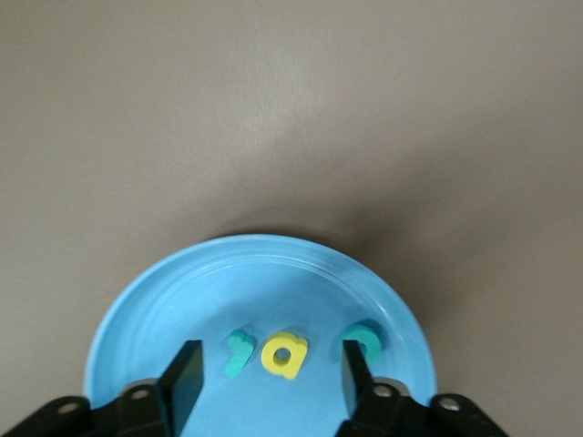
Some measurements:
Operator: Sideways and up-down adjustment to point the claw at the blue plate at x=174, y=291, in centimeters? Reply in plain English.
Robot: 6.0 cm to the left and 1.8 cm up, then it's aligned.
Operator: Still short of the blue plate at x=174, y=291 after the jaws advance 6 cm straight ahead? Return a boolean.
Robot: False
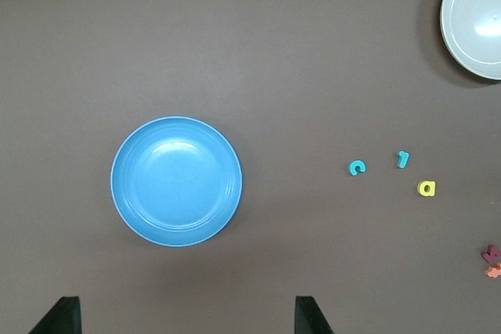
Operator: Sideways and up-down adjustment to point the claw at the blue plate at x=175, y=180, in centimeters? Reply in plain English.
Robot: 4.7 cm to the left and 0.5 cm up, then it's aligned.
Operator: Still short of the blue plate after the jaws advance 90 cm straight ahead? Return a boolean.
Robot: False
